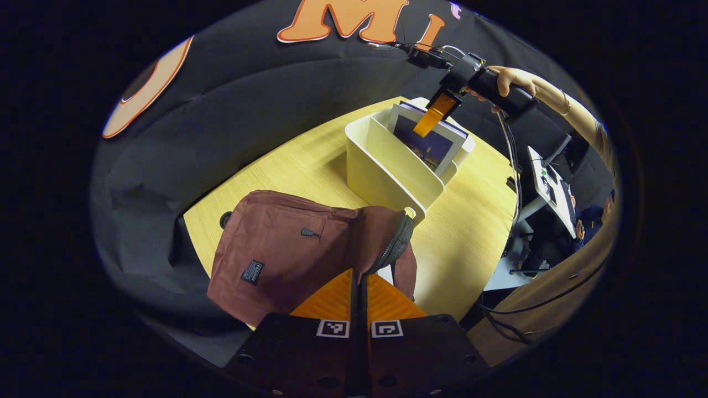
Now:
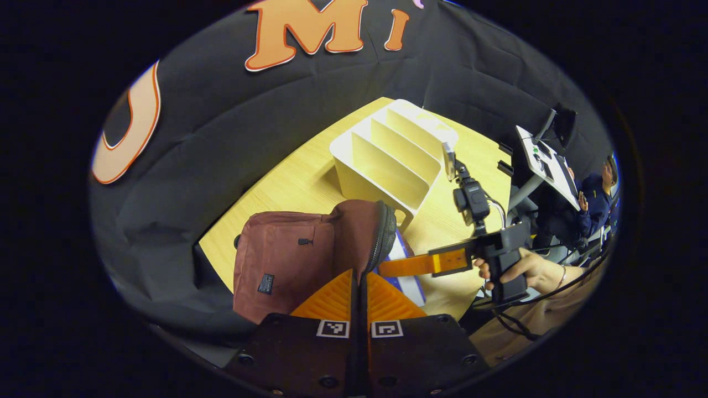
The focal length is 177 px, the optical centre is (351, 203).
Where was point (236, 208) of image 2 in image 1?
[230, 183]
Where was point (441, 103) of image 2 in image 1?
[457, 112]
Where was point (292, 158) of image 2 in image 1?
[299, 141]
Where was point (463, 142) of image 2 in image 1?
[477, 153]
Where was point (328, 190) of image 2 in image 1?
[331, 177]
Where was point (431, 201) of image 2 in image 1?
[439, 205]
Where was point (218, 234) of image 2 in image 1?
[205, 208]
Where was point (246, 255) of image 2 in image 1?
[234, 235]
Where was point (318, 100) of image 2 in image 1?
[339, 85]
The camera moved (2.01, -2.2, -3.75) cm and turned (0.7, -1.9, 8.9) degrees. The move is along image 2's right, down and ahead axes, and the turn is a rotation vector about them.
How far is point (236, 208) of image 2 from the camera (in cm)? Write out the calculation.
Same point in image 1: (230, 183)
Lens distortion: too large to triangulate
Depth ~ 49.9 cm
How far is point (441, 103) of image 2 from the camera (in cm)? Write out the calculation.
Same point in image 1: (457, 112)
Lens distortion: too large to triangulate
Depth ~ 102.9 cm
